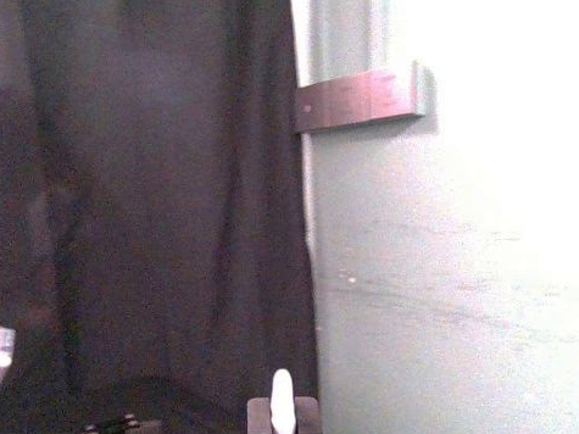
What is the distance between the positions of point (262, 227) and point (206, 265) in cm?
13.7

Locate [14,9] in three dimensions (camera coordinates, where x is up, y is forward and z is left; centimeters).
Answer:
(33.0, 73.2, 43.6)

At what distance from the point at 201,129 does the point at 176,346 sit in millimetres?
436

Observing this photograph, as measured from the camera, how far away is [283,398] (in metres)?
0.15

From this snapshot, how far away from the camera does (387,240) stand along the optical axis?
2.965ft

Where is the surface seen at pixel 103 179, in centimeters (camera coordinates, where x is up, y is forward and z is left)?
(6.7, 83.7, 33.4)

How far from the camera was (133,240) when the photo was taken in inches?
34.74

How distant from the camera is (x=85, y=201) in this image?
2.706 feet

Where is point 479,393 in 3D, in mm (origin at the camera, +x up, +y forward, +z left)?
(-288, 798, -309)

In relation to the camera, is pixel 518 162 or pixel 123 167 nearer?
pixel 518 162

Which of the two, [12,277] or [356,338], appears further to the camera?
[356,338]

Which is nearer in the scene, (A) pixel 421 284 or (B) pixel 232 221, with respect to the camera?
(A) pixel 421 284

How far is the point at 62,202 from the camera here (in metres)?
0.80

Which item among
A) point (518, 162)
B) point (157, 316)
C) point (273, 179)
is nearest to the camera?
point (518, 162)

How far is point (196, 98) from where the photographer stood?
91.6 cm

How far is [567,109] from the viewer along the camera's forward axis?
69.3 cm

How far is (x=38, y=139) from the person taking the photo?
0.77 meters

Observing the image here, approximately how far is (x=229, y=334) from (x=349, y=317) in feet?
0.81

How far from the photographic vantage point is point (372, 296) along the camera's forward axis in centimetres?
93.2

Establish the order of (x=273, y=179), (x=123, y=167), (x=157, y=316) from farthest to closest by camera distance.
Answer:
(x=273, y=179) → (x=157, y=316) → (x=123, y=167)

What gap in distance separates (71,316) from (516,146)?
0.79m

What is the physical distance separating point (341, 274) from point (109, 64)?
0.59 m

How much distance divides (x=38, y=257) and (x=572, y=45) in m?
0.87
